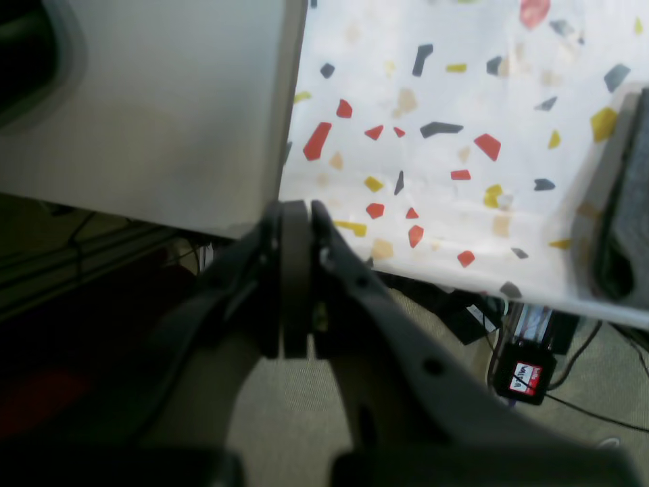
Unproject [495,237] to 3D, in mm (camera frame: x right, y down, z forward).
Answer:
(87, -3, 197)

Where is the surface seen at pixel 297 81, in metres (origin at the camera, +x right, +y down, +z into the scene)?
(-0.014, -0.082, 0.186)

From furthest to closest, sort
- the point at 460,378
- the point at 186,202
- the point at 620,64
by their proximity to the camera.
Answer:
1. the point at 186,202
2. the point at 620,64
3. the point at 460,378

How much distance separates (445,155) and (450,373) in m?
0.154

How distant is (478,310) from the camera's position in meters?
1.003

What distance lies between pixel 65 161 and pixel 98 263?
0.370m

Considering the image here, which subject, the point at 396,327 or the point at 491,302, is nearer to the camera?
the point at 396,327

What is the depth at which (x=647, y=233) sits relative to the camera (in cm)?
17.9

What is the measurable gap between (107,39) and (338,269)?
0.219 m

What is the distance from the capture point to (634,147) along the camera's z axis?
7.17 inches

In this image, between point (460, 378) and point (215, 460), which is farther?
point (460, 378)

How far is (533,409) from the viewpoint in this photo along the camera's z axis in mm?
1103

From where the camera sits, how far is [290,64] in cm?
19.6

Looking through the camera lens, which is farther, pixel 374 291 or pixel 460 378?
pixel 374 291

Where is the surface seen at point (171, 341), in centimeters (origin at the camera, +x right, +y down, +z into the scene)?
(-2.9, 1.8, 6.6)

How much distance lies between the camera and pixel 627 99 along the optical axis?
17.9 centimetres

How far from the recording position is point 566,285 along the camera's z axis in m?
0.192

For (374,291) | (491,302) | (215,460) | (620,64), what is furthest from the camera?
(491,302)

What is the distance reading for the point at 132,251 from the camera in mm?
614

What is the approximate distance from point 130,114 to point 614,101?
255 mm

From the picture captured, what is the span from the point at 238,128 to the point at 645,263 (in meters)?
0.208

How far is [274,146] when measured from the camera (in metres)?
0.208

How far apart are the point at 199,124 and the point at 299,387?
110.4 cm
